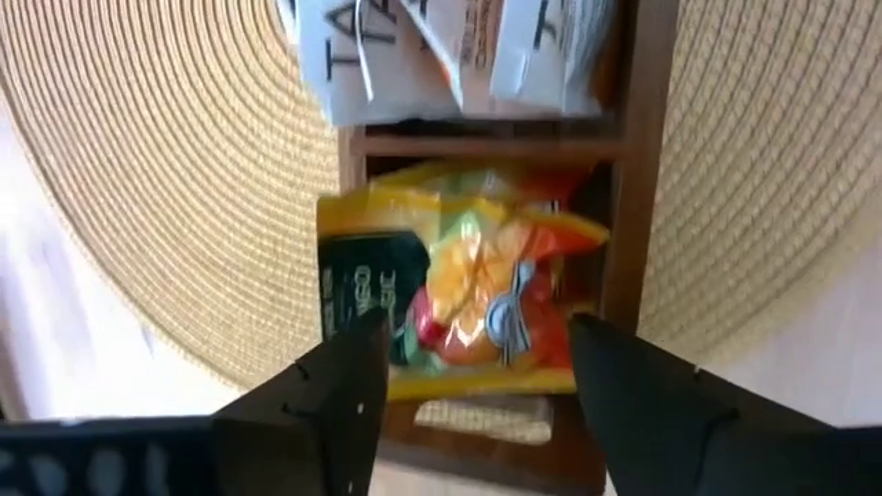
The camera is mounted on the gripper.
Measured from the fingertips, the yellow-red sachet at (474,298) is 0.014 m away.
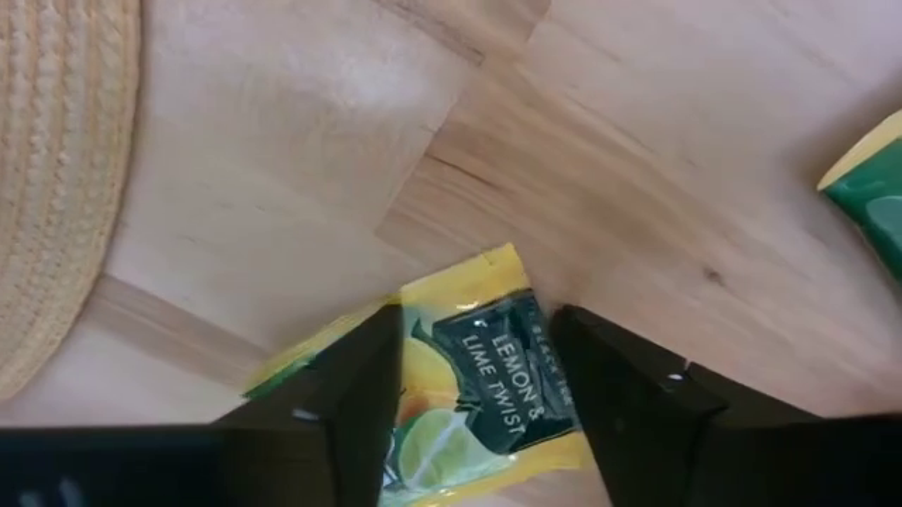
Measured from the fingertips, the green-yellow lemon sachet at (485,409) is 0.021 m away.
